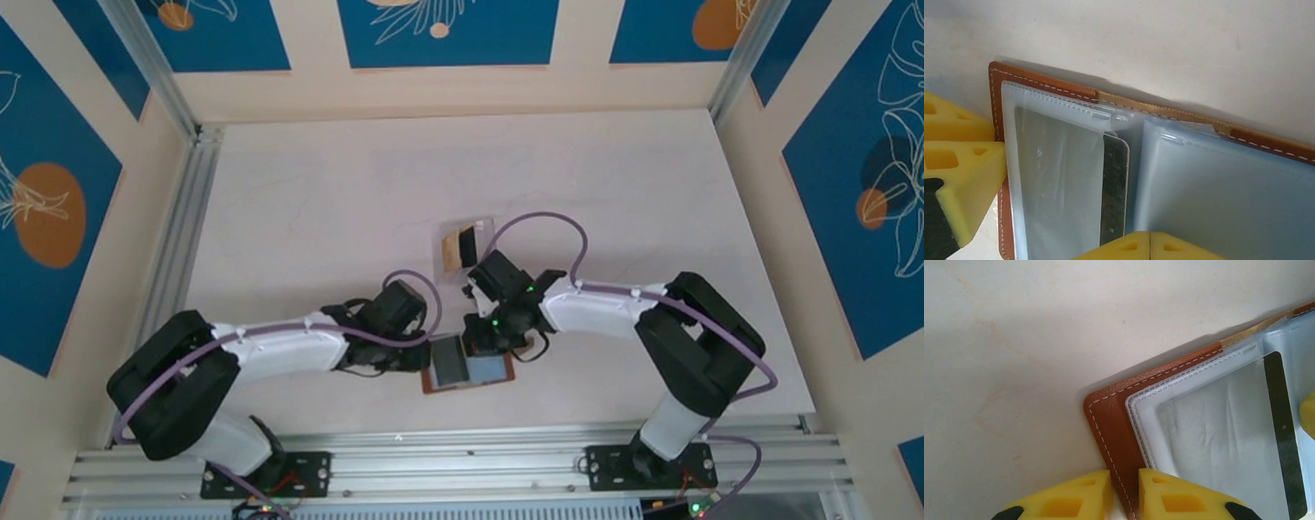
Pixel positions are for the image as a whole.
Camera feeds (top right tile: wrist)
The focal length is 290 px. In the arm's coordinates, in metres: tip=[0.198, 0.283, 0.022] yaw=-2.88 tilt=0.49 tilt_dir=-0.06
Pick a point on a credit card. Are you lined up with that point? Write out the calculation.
Credit card: pixel (1113, 187)
Going straight down, the gripper lands at: (1165, 228)
Offset right in the picture ≈ -0.015 m
Offset up in the picture ≈ 0.017 m
Picture right, in the arm's axes = (cos(yaw), sin(yaw)) = (cos(-2.88), sin(-2.88)) = (-0.966, -0.259)
Picture up, in the arm's axes = (-sin(yaw), cos(yaw)) = (0.259, -0.966)
Move = offset right × picture right + offset up × picture up = -0.015 × (-0.966, -0.259) + 0.017 × (0.259, -0.966) = (0.019, -0.013) m
Goal = tip + move = (0.198, 0.283) + (0.019, -0.013) = (0.217, 0.270) m
Length of the move = √(0.019² + (-0.013)²) = 0.023 m
Lined up (within 0.02 m)? 0.023 ≥ 0.02, so no
